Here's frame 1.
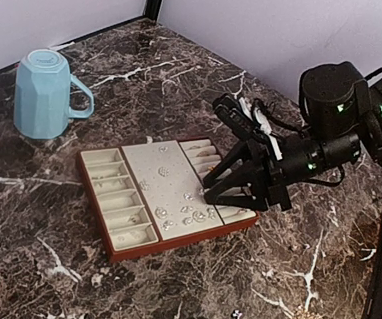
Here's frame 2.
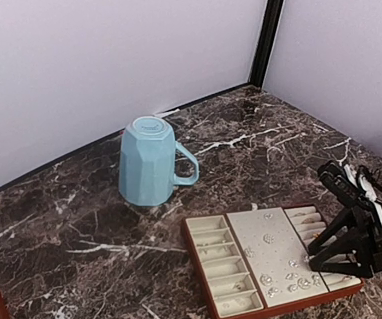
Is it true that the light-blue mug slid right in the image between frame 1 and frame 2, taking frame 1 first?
yes
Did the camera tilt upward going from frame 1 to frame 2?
yes
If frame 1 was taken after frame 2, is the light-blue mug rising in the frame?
yes
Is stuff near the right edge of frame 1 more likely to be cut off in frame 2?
yes
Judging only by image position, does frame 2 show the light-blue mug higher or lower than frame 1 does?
lower
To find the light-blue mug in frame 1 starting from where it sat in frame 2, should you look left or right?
left
